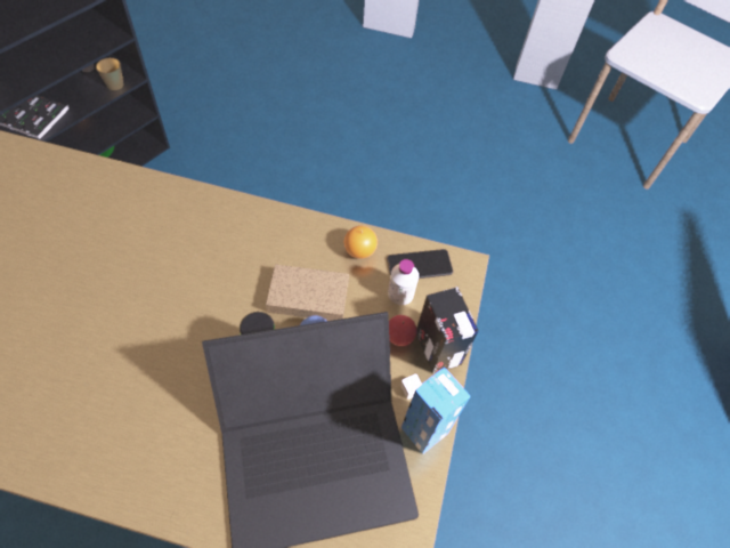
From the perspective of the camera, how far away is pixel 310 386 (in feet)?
3.71

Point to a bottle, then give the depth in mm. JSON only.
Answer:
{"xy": [403, 282], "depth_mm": 1247}

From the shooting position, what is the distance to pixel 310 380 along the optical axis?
1124mm

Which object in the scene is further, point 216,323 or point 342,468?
point 216,323

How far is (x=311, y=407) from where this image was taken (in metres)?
1.15

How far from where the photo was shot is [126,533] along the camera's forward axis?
5.765 ft

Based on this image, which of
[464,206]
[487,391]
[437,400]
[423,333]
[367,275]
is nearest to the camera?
[437,400]

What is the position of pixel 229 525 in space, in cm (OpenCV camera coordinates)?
(-23.7, 44.0, 105.3)

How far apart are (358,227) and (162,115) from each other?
65.93 inches

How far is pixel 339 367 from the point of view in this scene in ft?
3.69

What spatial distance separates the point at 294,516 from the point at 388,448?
0.687 feet

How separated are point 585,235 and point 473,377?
31.88 inches

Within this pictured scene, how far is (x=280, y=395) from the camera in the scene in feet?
3.69

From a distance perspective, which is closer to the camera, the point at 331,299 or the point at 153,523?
the point at 153,523

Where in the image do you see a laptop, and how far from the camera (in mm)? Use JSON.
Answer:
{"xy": [309, 432], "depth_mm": 1145}

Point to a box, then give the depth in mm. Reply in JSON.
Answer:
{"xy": [307, 292], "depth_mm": 1278}

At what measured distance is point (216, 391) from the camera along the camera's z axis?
109.1 centimetres

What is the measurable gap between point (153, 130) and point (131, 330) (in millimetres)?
1515

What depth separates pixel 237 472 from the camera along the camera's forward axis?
1.10 metres

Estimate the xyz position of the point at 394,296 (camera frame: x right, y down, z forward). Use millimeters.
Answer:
(63, 48, 1297)
